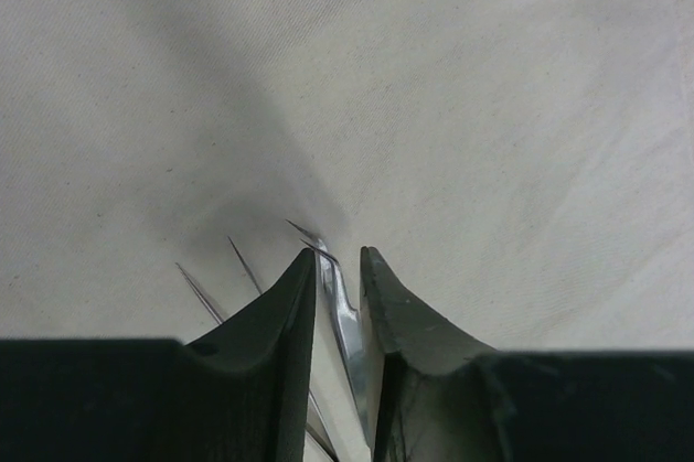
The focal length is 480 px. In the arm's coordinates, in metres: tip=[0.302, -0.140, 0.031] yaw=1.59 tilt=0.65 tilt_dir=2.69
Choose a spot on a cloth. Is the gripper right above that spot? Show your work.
Cloth: at (497, 103)
Spot straight below the gripper: (324, 242)
Gap right in the picture: about 0.065 m
Gap up in the picture: about 0.046 m
Picture right, in the arm's axes = (cos(yaw), sin(yaw)) = (cos(1.59), sin(1.59)) = (-0.019, 1.000)
Picture up, in the arm's axes = (-sin(yaw), cos(yaw)) = (-1.000, -0.019)
Move = gap right * picture right + gap up * picture up = 0.065 * (-0.019, 1.000) + 0.046 * (-1.000, -0.019) = (-0.047, 0.064) m
Goal = tip + move = (0.302, -0.140) + (-0.047, 0.064) = (0.255, -0.076) m
Distance to move = sqrt((-0.047)^2 + 0.064^2) = 0.079 m
Lined up (within 0.02 m)? 0.079 >= 0.02, so no
